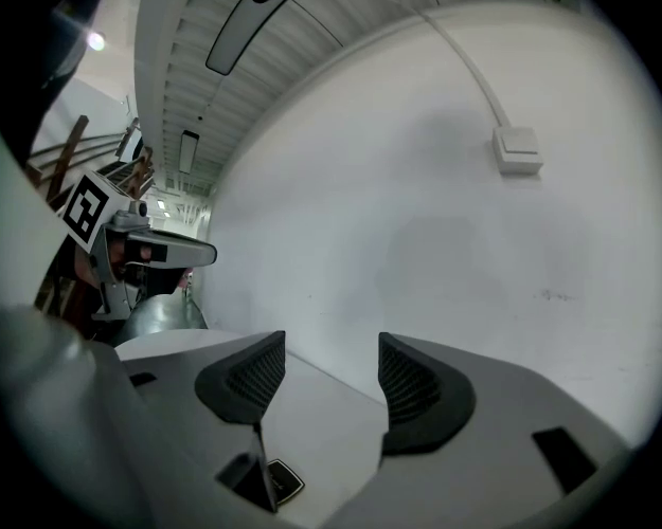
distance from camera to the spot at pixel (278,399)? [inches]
about 12.8 in
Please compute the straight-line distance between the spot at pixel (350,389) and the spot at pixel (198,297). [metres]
about 2.959 m
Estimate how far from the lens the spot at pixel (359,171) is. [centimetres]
about 41.0 cm
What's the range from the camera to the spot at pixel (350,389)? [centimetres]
about 38.8 cm
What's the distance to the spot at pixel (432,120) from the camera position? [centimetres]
about 27.1 cm
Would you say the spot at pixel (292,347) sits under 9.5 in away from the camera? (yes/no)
no
